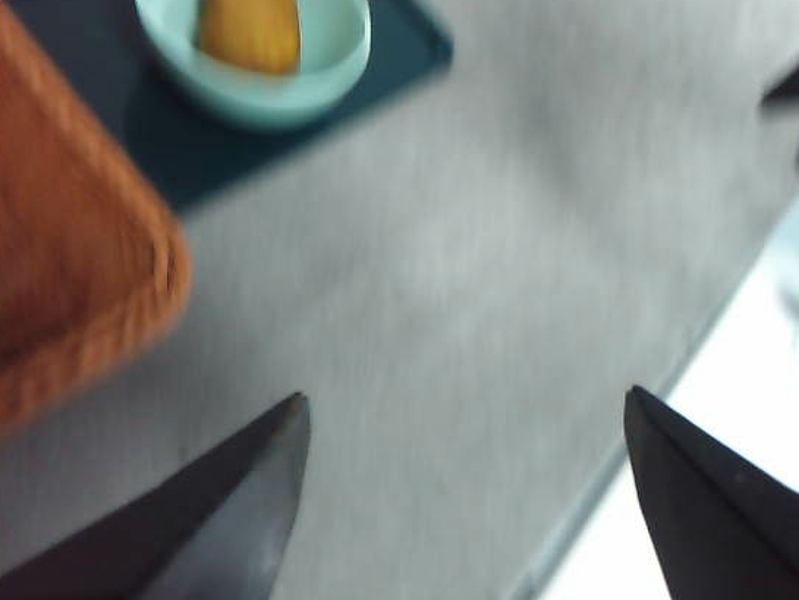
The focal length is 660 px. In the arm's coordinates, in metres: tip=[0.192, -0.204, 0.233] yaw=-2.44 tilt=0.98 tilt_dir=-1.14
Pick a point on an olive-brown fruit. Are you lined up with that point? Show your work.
Olive-brown fruit: at (251, 21)
Going straight down, the gripper lands at: (291, 567)
Error right in the picture ≈ -0.065 m
Error up in the picture ≈ 0.253 m
Picture right, in the arm's axes = (cos(yaw), sin(yaw)) = (cos(-2.44), sin(-2.44)) = (-0.764, -0.645)
Picture up, in the arm's axes = (-sin(yaw), cos(yaw)) = (0.645, -0.764)
Move = error right · picture right + error up · picture up = -0.065 · (-0.764, -0.645) + 0.253 · (0.645, -0.764) = (0.213, -0.151) m
New position = tip + move = (0.192, -0.204) + (0.213, -0.151) = (0.405, -0.355) m
Length of the move = √(0.213² + (-0.151)²) = 0.261 m
Lined up (within 0.02 m)? 0.261 ≥ 0.02, so no
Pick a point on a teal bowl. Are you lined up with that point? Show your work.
Teal bowl: at (337, 53)
Going straight down, the gripper lands at: (291, 567)
Error right in the picture ≈ -0.017 m, after correcting for the viewing angle (in raw pixels, the point is right of the landing spot)
Error up in the picture ≈ 0.268 m
Picture right, in the arm's axes = (cos(yaw), sin(yaw)) = (cos(-2.44), sin(-2.44)) = (-0.764, -0.645)
Picture up, in the arm's axes = (-sin(yaw), cos(yaw)) = (0.645, -0.764)
Move = error right · picture right + error up · picture up = -0.017 · (-0.764, -0.645) + 0.268 · (0.645, -0.764) = (0.186, -0.194) m
New position = tip + move = (0.192, -0.204) + (0.186, -0.194) = (0.378, -0.398) m
Length of the move = √(0.186² + (-0.194)²) = 0.269 m
Lined up (within 0.02 m)? 0.269 ≥ 0.02, so no
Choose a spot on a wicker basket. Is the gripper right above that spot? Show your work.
Wicker basket: at (65, 219)
Going straight down, the gripper lands at: (291, 567)
Error right in the picture ≈ -0.121 m
Error up in the picture ≈ 0.128 m
Picture right, in the arm's axes = (cos(yaw), sin(yaw)) = (cos(-2.44), sin(-2.44)) = (-0.764, -0.645)
Picture up, in the arm's axes = (-sin(yaw), cos(yaw)) = (0.645, -0.764)
Move = error right · picture right + error up · picture up = -0.121 · (-0.764, -0.645) + 0.128 · (0.645, -0.764) = (0.175, -0.020) m
New position = tip + move = (0.192, -0.204) + (0.175, -0.020) = (0.367, -0.224) m
Length of the move = √(0.175² + (-0.020)²) = 0.176 m
Lined up (within 0.02 m)? 0.176 ≥ 0.02, so no
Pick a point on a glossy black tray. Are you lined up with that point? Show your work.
Glossy black tray: at (408, 41)
Going straight down, the gripper lands at: (291, 567)
Error right in the picture ≈ 0.032 m
Error up in the picture ≈ 0.331 m
Picture right, in the arm's axes = (cos(yaw), sin(yaw)) = (cos(-2.44), sin(-2.44)) = (-0.764, -0.645)
Picture up, in the arm's axes = (-sin(yaw), cos(yaw)) = (0.645, -0.764)
Move = error right · picture right + error up · picture up = 0.032 · (-0.764, -0.645) + 0.331 · (0.645, -0.764) = (0.189, -0.274) m
New position = tip + move = (0.192, -0.204) + (0.189, -0.274) = (0.381, -0.478) m
Length of the move = √(0.189² + (-0.274)²) = 0.333 m
Lined up (within 0.02 m)? 0.333 ≥ 0.02, so no
